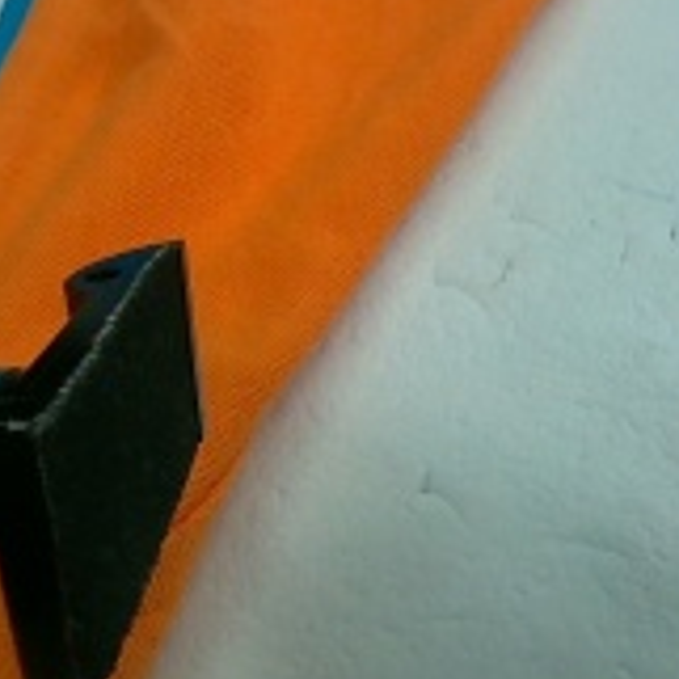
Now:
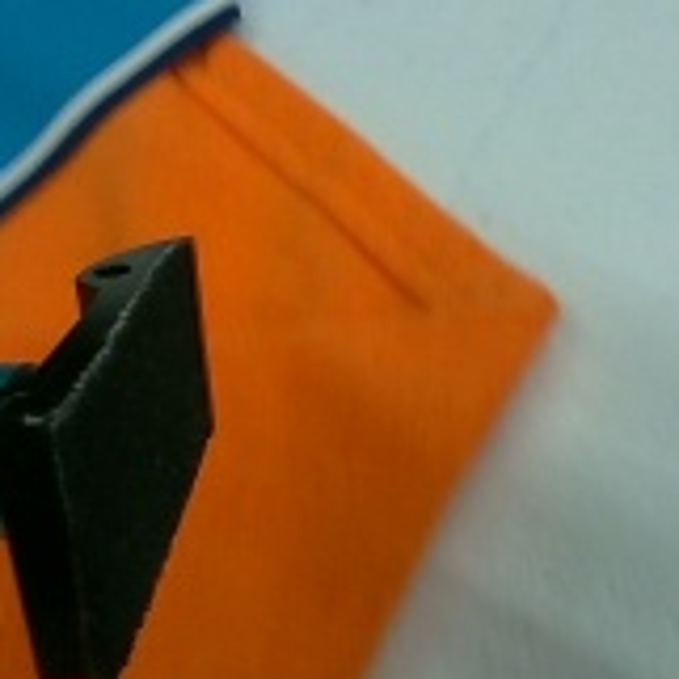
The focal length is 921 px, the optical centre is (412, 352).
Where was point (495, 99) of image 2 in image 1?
out of view
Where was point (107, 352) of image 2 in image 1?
on the gripper
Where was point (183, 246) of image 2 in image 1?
on the gripper
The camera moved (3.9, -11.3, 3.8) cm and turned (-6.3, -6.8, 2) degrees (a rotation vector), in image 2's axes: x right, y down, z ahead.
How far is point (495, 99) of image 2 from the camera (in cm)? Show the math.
In image 1: out of view, so can't triangulate
Depth by eye ≈ 18.4 cm
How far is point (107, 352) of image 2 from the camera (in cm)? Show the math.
In image 1: it moves with the camera, so can't triangulate
Depth by eye ≈ 8.3 cm
